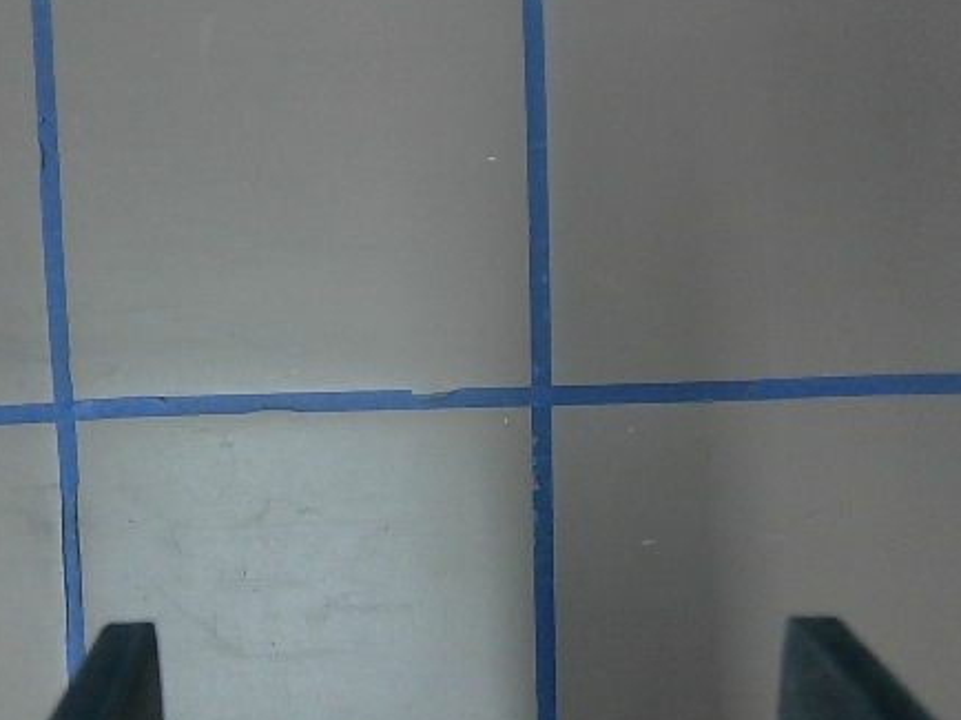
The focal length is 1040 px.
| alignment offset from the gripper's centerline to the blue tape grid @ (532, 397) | right: 4.8cm / down: 3.6cm |
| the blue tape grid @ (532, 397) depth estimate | 50.5cm |
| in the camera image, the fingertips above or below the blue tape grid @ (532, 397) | below |
